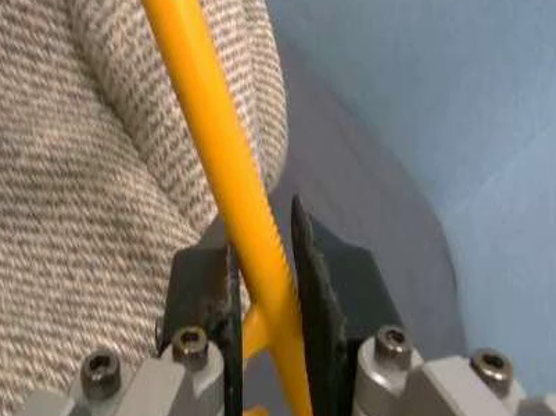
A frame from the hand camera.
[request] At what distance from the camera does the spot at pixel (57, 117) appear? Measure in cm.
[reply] 18.3cm
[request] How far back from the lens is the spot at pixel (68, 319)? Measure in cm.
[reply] 15.2cm
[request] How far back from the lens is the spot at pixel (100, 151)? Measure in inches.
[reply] 7.1in
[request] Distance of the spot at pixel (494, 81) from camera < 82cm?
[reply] Yes
